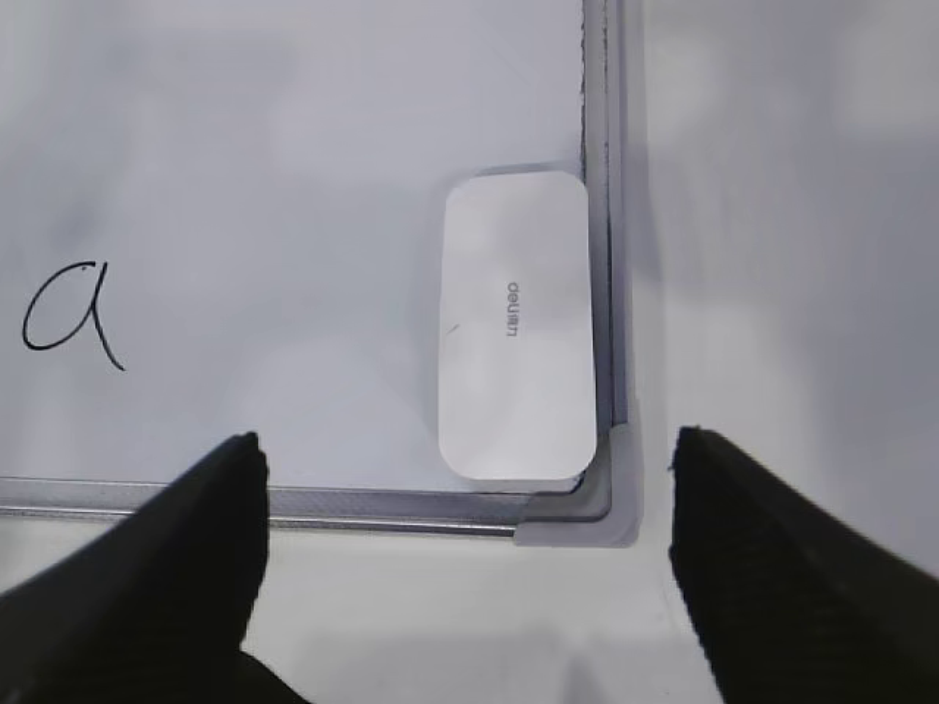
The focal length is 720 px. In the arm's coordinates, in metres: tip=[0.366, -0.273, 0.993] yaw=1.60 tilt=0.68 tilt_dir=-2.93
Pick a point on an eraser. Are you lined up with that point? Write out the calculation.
Eraser: pixel (520, 324)
Going straight down, the gripper lands at: (520, 490)
Error right in the image ≈ 0.001 m
Error up in the image ≈ 0.071 m
Image right, in the arm's axes = (cos(yaw), sin(yaw)) = (cos(1.60), sin(1.60)) = (-0.029, 1.000)
Image up, in the arm's axes = (-sin(yaw), cos(yaw)) = (-1.000, -0.029)
Move = error right × image right + error up × image up = 0.001 × (-0.029, 1.000) + 0.071 × (-1.000, -0.029) = (-0.071, -0.001) m
Goal = tip + move = (0.366, -0.273) + (-0.071, -0.001) = (0.295, -0.274) m
Distance to move = √((-0.071)² + (-0.001)²) = 0.071 m
Lined up (within 0.02 m)? 0.071 ≥ 0.02, so no
